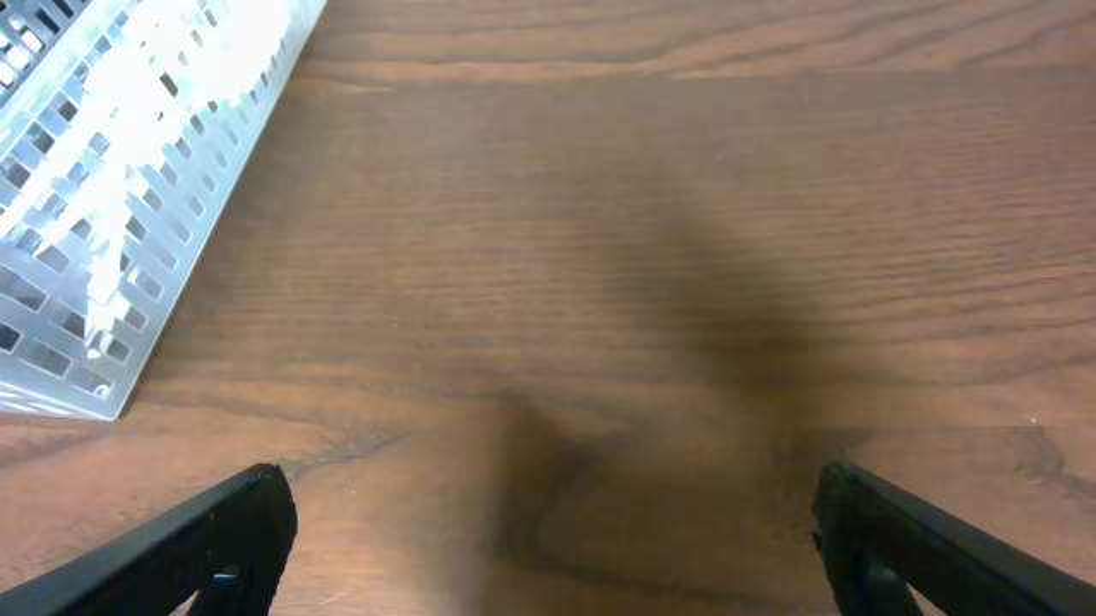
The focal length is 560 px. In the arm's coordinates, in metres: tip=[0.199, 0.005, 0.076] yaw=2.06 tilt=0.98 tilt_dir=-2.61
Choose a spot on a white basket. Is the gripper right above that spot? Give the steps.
White basket: pixel (119, 204)
Where the gripper would land: (562, 568)
Offset right in the image ≈ -0.154 m
Offset up in the image ≈ 0.111 m
Image right, in the arm's axes = (cos(yaw), sin(yaw)) = (cos(2.06), sin(2.06)) = (-0.470, 0.883)
Image up, in the arm's axes = (-sin(yaw), cos(yaw)) = (-0.883, -0.470)
Move = offset right × image right + offset up × image up = -0.154 × (-0.470, 0.883) + 0.111 × (-0.883, -0.470) = (-0.026, -0.188) m
Goal = tip + move = (0.199, 0.005) + (-0.026, -0.188) = (0.173, -0.183) m
Length of the move = √((-0.026)² + (-0.188)²) = 0.190 m
Lined up (within 0.02 m)? 0.190 ≥ 0.02, so no
